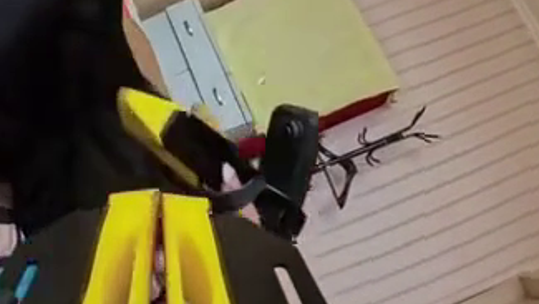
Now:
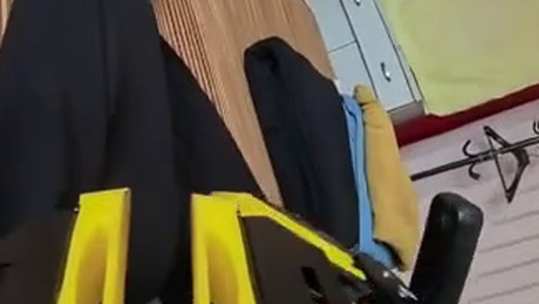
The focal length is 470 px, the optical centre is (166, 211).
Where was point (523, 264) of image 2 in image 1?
[360, 263]
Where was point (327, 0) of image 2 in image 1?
[162, 31]
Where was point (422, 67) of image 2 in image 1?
[251, 90]
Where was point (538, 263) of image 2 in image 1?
[373, 261]
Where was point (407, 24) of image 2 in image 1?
[237, 51]
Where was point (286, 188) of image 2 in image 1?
hidden
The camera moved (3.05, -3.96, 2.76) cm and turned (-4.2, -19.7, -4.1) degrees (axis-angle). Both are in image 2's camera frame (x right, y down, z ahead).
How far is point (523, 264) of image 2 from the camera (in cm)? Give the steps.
Same point in image 1: (360, 263)
Lens distortion: too large to triangulate
Estimated depth ≈ 233.1 cm
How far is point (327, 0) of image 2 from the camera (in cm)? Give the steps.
Same point in image 1: (162, 31)
Lens distortion: too large to triangulate
Estimated depth ≈ 253.1 cm
